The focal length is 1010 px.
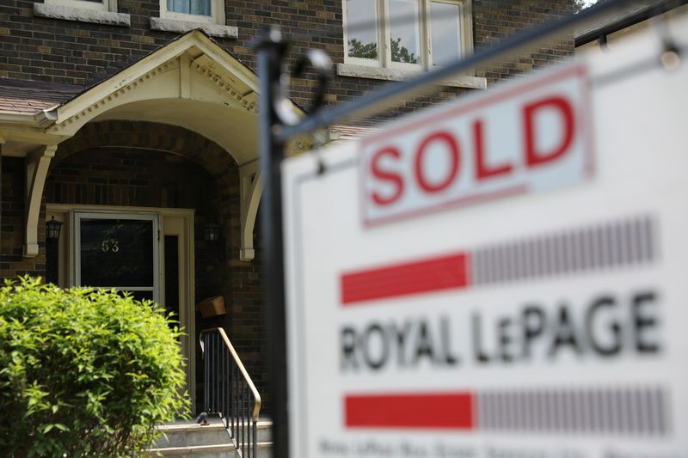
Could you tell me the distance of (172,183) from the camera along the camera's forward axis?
472 inches

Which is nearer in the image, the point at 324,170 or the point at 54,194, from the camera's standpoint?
the point at 324,170

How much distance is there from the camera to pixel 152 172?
38.8 ft

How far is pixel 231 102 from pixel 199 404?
374 cm

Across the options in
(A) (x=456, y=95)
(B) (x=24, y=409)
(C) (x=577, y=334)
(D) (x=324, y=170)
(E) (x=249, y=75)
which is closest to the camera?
(C) (x=577, y=334)

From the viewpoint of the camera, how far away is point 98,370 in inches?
288

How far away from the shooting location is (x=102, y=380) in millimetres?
7430

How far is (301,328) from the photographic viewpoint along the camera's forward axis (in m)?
2.92

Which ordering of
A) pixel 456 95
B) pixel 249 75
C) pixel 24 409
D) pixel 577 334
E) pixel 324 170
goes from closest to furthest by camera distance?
pixel 577 334 < pixel 324 170 < pixel 24 409 < pixel 249 75 < pixel 456 95

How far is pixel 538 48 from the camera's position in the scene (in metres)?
14.1

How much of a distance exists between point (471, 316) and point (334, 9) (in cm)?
1039

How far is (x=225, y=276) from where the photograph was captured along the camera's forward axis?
467 inches

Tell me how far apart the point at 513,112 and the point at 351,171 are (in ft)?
1.89

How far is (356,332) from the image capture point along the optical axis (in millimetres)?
2758

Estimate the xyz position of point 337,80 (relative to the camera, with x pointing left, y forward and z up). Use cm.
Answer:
(8, 1217, 180)

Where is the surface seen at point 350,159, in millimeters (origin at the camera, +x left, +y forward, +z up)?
(-18, 2805, 194)

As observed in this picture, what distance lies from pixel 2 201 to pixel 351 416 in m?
8.46

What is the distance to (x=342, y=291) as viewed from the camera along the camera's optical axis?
2.82m

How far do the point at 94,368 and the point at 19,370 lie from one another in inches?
20.5

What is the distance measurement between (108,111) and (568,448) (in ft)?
30.3

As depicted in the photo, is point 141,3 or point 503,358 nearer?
point 503,358

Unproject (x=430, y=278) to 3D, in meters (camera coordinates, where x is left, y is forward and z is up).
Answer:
(-0.22, 2.55, -0.13)

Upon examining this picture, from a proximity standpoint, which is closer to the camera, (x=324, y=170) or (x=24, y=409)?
(x=324, y=170)
